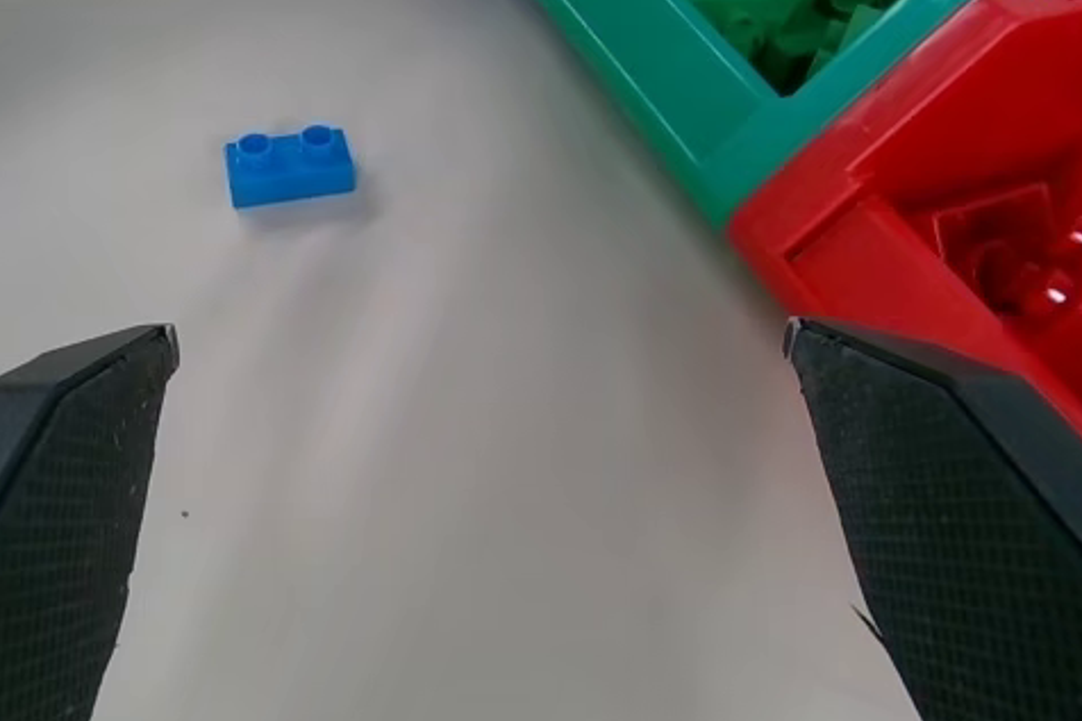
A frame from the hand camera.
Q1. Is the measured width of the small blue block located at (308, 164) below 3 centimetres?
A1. Yes

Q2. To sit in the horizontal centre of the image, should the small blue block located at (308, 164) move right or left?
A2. Right

